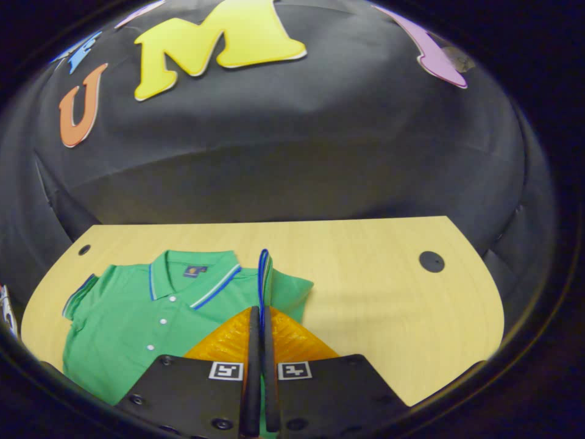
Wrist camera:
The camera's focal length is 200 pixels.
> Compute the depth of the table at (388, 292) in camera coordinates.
Somewhere near 241 mm.
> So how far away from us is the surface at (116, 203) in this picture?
380 mm, roughly.
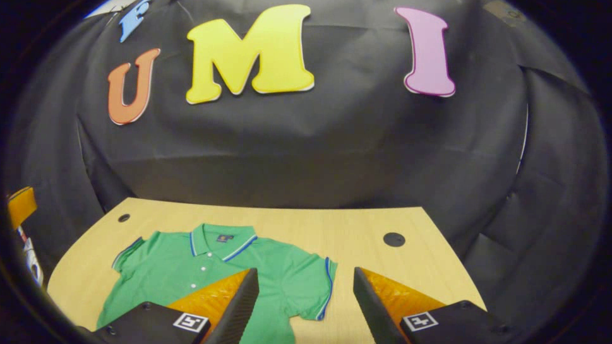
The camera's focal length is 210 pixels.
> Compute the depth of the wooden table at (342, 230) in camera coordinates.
Somewhere near 470 mm.
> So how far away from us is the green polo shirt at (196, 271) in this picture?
322 mm, roughly.
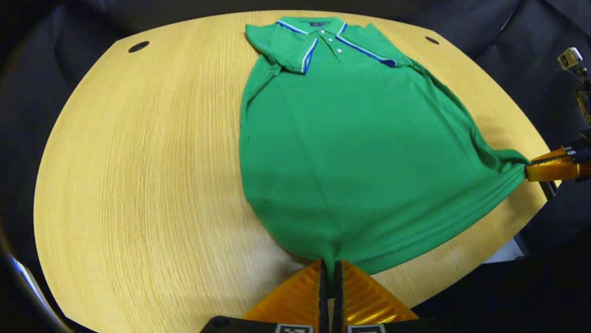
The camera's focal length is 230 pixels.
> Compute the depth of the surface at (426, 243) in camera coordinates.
Somewhere near 175 mm.
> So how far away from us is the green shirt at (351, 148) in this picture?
234 mm, roughly.
